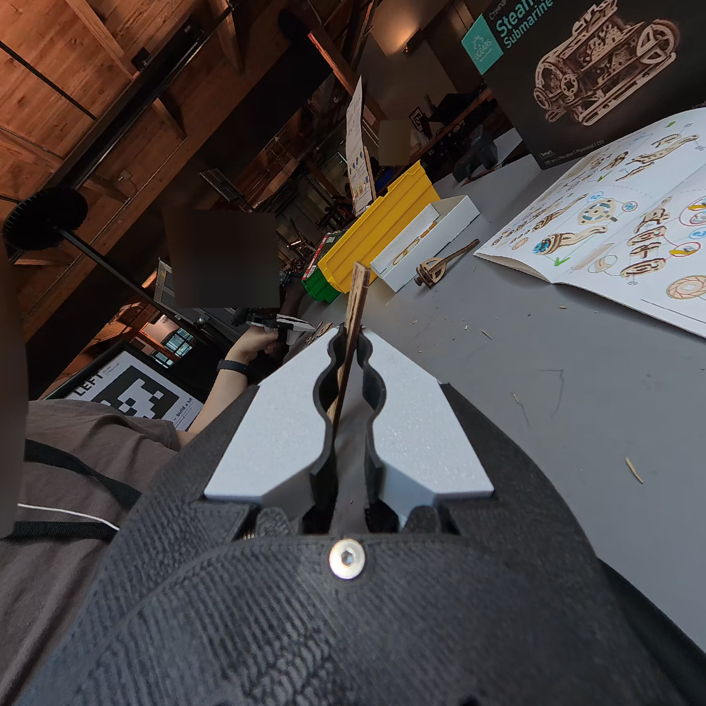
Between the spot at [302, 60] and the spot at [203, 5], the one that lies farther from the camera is the spot at [302, 60].
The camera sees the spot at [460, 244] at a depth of 1.4 ft.
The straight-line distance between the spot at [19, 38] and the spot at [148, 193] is 6.8 ft.
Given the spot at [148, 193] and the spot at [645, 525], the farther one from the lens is the spot at [148, 193].
